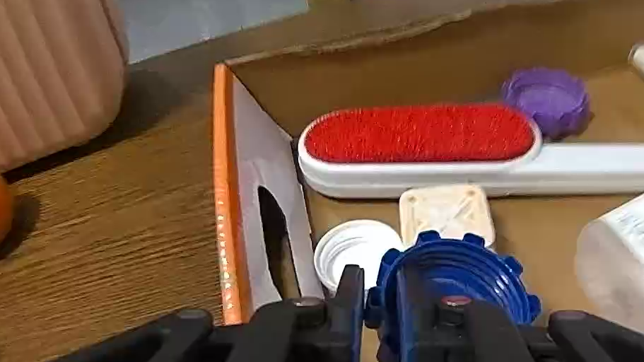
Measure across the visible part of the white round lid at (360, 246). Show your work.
Real size ≈ 4.1 cm
Edge pixels: (323, 284), (384, 223)
Size in the image = sqrt((384 - 323)^2 + (284 - 223)^2) = 86 px
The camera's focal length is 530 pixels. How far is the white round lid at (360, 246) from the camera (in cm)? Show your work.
Distance = focal length * real size / size in the image = 530 * 4.1 / 86 = 25.3 cm
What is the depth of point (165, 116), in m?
0.378
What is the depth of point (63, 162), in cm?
34.9
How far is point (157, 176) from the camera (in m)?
0.325
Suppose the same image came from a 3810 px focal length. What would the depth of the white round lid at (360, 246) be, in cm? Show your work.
Distance = focal length * real size / size in the image = 3810 * 4.1 / 86 = 181.6 cm
